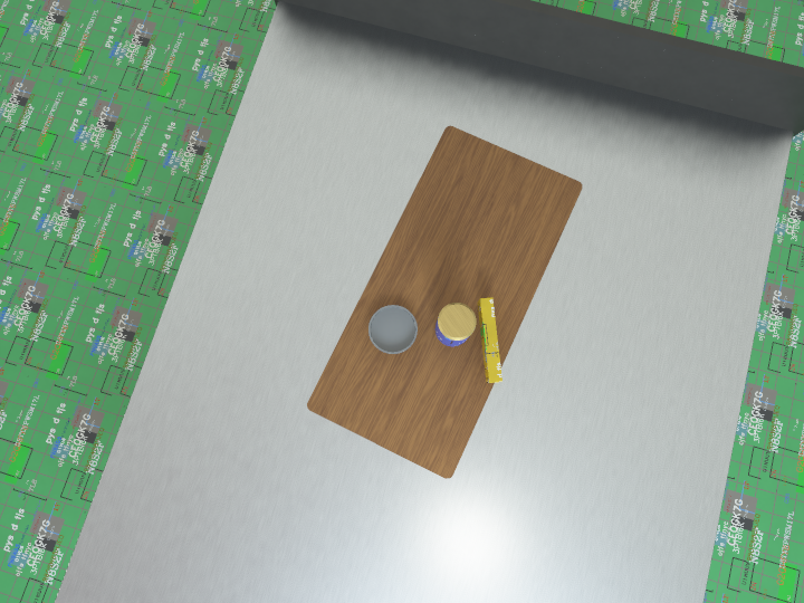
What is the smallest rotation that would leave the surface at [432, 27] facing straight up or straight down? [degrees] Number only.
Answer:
90
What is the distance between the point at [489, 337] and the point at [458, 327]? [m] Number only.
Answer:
0.101
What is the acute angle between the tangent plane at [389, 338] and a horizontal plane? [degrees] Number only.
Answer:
0
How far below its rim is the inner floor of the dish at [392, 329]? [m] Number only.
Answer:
0.013
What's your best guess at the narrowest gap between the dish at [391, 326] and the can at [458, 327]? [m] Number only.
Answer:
0.034
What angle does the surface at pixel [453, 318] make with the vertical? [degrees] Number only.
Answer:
90
